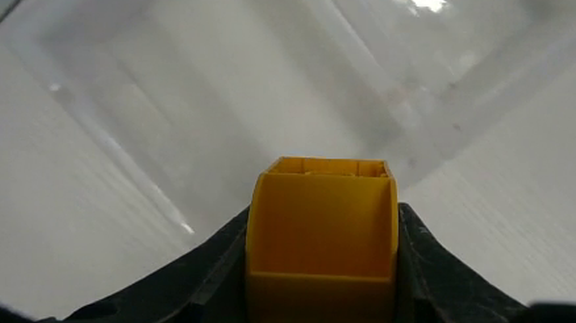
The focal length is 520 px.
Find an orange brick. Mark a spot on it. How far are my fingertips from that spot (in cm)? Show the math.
Where the fingertips would meet: at (323, 215), depth: about 14.9 cm
Orange brick: at (322, 247), depth: about 11.3 cm
Ahead = object depth - fingertip depth = 11.3 - 14.9 = -3.6 cm
Right of the fingertips: about 0.1 cm
Down from the fingertips: about 0.3 cm
Distance = sqrt(ahead^2 + right^2 + down^2) = sqrt((-3.6)^2 + 0.1^2 + 0.3^2) = 3.6 cm
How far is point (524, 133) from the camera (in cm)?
31.8
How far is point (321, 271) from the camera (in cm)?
11.0
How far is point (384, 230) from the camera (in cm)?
11.5
